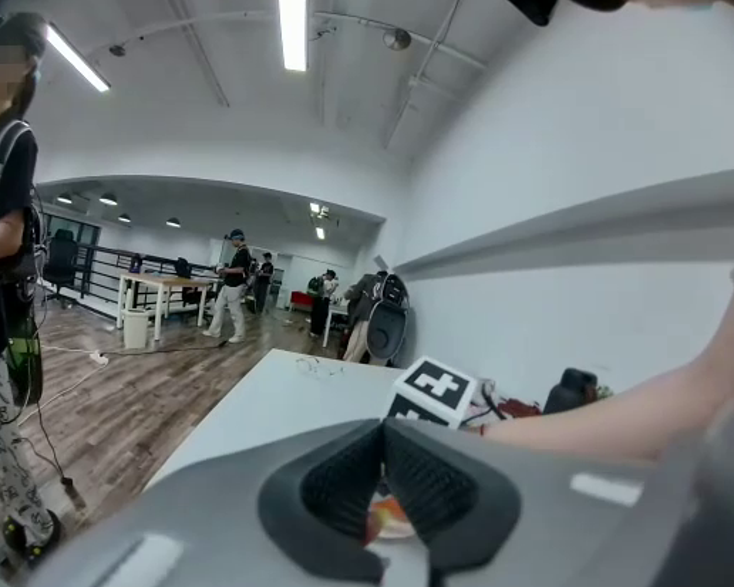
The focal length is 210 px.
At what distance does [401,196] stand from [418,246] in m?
1.217

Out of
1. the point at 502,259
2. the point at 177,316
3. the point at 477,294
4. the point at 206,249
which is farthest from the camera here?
the point at 206,249

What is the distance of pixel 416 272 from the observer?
222.2cm

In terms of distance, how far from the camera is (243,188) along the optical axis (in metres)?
2.481

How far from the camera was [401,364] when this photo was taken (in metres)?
1.961

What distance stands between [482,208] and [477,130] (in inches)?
28.59

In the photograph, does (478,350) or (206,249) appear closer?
(478,350)

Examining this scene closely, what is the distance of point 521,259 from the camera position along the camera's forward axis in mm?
912

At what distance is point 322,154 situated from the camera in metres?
2.534

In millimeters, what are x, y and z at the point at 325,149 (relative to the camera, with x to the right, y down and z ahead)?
(-550, -1879, 2539)

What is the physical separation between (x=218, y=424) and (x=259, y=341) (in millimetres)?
3066

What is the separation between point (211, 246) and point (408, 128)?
15.338ft

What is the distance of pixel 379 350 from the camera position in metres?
1.609

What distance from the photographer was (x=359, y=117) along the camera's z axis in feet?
7.708

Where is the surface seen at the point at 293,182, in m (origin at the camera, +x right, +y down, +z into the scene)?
(-0.905, -1.384, 2.477)

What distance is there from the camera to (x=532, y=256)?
84.4 centimetres

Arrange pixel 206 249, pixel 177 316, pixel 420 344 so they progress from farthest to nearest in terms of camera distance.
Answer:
pixel 206 249 → pixel 177 316 → pixel 420 344

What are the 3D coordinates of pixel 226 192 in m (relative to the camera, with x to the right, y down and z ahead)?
(-3.299, -2.436, 4.414)

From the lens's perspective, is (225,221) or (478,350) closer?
(478,350)

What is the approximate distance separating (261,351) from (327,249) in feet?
9.769

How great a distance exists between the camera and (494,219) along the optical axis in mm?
941

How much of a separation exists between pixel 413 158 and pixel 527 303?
8.868 feet

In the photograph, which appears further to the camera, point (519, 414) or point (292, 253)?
point (292, 253)
